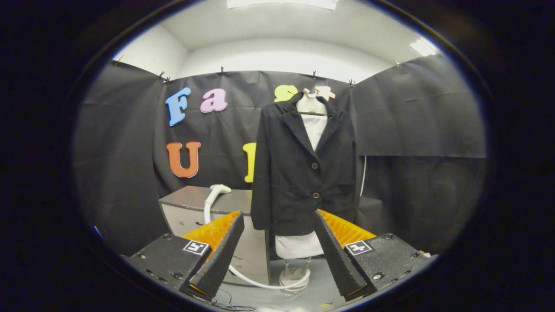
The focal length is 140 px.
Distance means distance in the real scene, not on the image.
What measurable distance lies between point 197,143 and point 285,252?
943 millimetres

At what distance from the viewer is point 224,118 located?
89.2 centimetres

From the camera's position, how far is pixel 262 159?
500 millimetres

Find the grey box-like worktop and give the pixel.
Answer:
(195, 203)

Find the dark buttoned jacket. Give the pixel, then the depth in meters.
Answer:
(303, 169), 0.507 meters

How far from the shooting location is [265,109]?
545mm

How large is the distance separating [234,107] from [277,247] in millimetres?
995

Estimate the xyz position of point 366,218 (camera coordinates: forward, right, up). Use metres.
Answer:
(0.896, 0.713, -0.589)

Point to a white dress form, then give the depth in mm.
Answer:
(313, 113), 553 mm

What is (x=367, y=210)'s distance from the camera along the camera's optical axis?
913 millimetres

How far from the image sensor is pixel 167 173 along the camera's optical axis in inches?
31.31

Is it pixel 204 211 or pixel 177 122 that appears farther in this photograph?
pixel 177 122

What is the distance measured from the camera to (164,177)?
2.548 feet

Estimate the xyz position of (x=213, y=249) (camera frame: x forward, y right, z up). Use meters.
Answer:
(0.067, -0.047, -0.074)

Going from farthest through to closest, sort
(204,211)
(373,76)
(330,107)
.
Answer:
(373,76) > (330,107) > (204,211)

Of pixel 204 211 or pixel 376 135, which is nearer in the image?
pixel 204 211

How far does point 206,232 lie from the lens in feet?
0.29

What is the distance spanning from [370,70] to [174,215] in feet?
7.39

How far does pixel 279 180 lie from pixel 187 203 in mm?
426

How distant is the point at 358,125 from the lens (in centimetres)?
102.0
